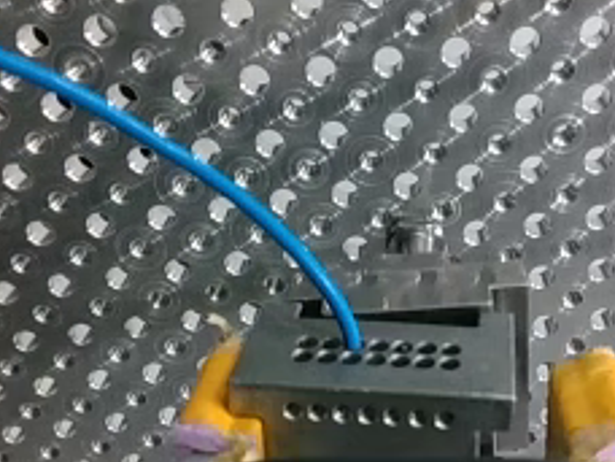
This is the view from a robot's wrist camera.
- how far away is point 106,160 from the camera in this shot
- 25.8 centimetres
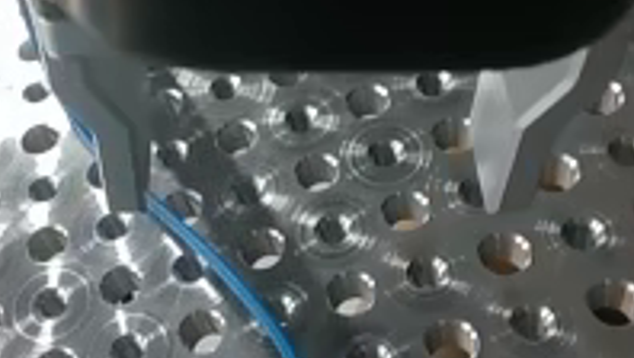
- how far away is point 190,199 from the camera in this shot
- 19.7 centimetres
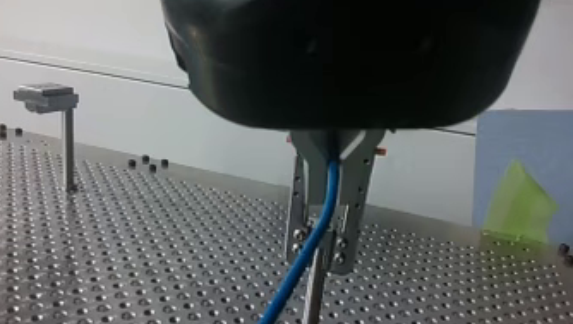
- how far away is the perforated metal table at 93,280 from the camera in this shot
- 40.4 centimetres
